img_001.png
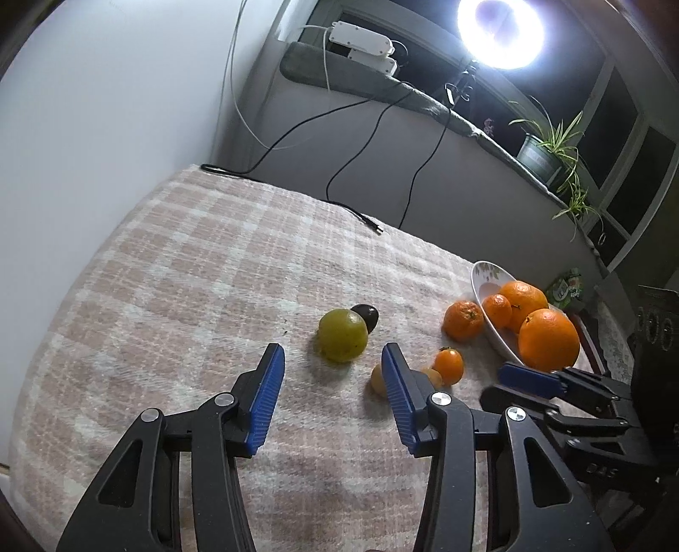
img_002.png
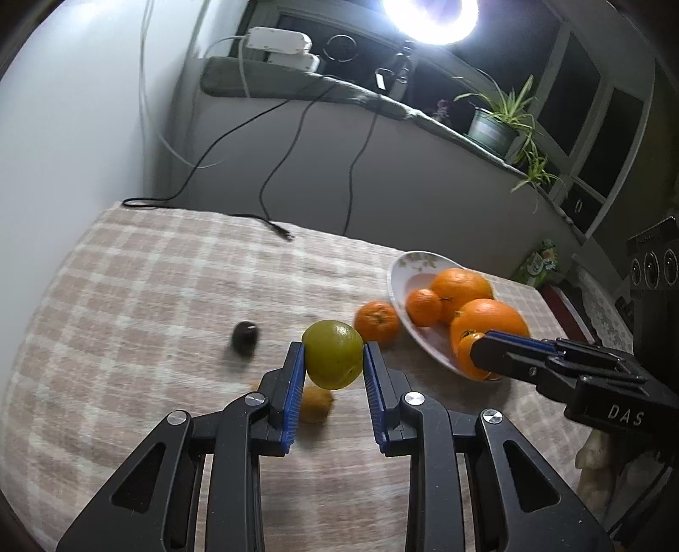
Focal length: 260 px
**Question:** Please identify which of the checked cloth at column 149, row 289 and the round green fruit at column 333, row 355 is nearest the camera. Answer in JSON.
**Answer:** {"value": "round green fruit"}

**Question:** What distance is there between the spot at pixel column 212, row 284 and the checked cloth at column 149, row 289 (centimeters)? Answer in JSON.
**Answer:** {"value_cm": 5.9}

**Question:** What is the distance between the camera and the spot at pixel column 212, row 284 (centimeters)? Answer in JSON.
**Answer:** {"value_cm": 21.3}

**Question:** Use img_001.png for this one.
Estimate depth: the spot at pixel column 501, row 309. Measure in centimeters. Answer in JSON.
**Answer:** {"value_cm": 23.1}

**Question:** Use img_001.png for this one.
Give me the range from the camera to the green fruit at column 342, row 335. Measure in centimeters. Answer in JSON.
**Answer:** {"value_cm": 15.6}

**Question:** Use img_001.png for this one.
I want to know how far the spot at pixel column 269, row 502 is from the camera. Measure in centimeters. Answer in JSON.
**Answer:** {"value_cm": 9.0}

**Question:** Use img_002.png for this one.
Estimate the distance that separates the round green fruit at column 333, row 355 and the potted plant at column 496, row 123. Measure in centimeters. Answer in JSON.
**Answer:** {"value_cm": 76.5}

